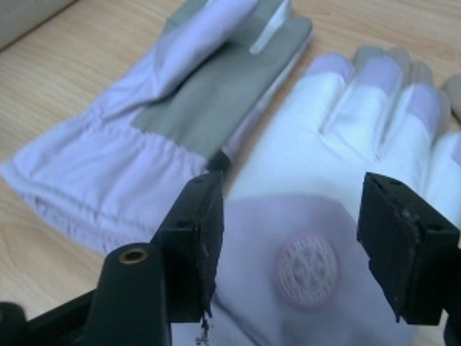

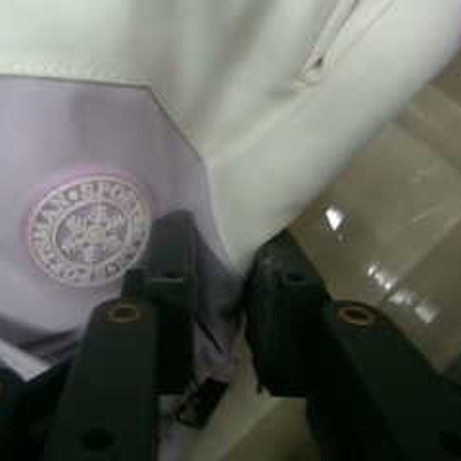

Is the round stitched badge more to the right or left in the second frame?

left

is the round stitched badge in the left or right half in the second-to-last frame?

right

